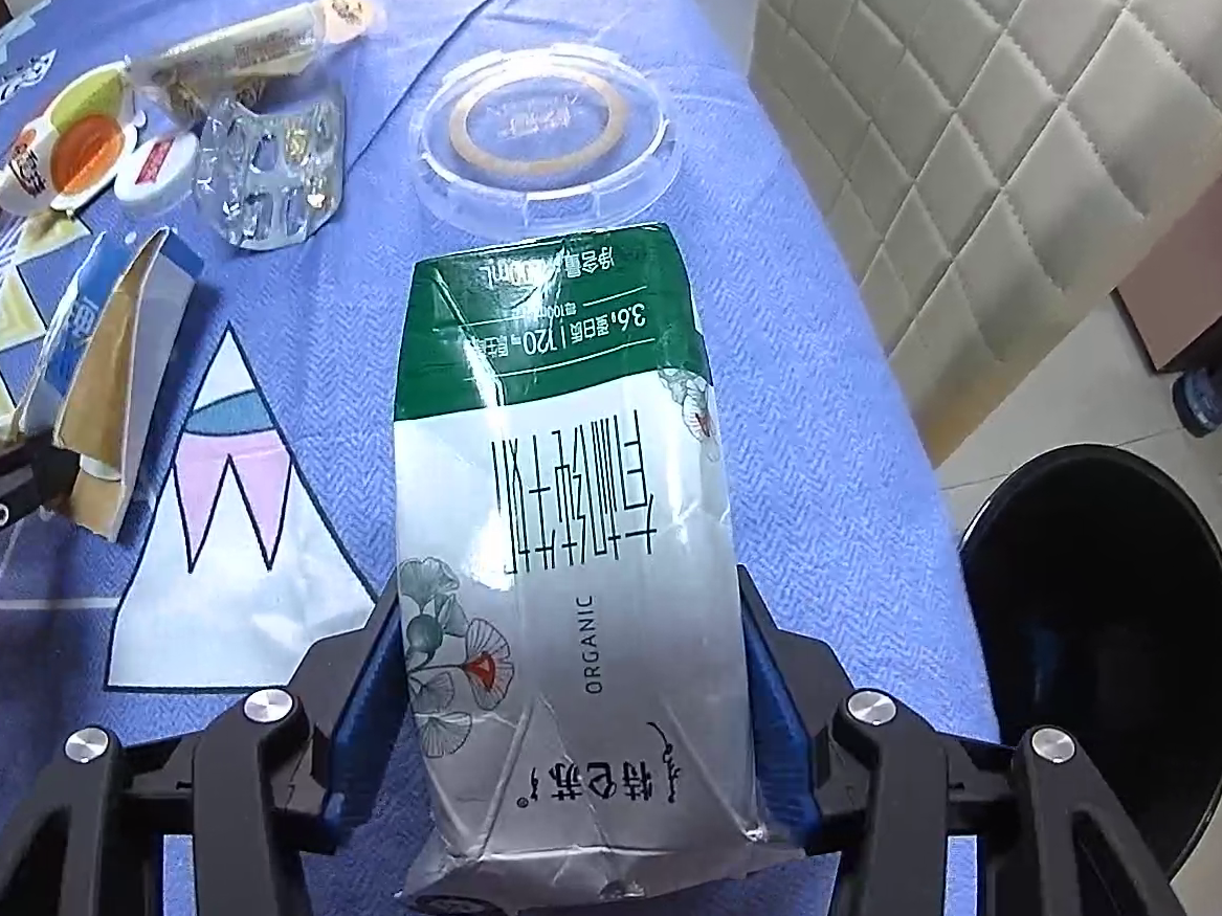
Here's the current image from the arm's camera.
(1) The green-white packet: how wide, in mm? Roughly is fine.
Solution: 54
(2) How much is the distance from the green-white packet at pixel (568,582) to the black bin at pixel (1108,597), in mm? Roughly is fine.
Solution: 365
(3) From the camera, how far is the green-white packet, in mm? Roughly is fine.
Solution: 97
